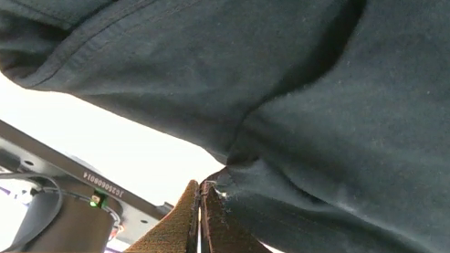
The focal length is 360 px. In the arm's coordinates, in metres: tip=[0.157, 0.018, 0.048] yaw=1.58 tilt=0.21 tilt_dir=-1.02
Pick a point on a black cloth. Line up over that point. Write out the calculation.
Black cloth: pixel (312, 51)
Spot straight below the gripper: (212, 131)
Error right in the picture ≈ 0.035 m
Error up in the picture ≈ 0.045 m
Picture right, in the arm's axes = (cos(yaw), sin(yaw)) = (cos(1.58), sin(1.58)) = (-0.009, 1.000)
Picture up, in the arm's axes = (-sin(yaw), cos(yaw)) = (-1.000, -0.009)
Move = error right · picture right + error up · picture up = 0.035 · (-0.009, 1.000) + 0.045 · (-1.000, -0.009) = (-0.045, 0.035) m
Target = tip + move = (0.157, 0.018) + (-0.045, 0.035) = (0.112, 0.053) m
Distance to move = √((-0.045)² + 0.035²) = 0.057 m
Lined up to begin with (within 0.02 m)? 0.057 ≥ 0.02, so no
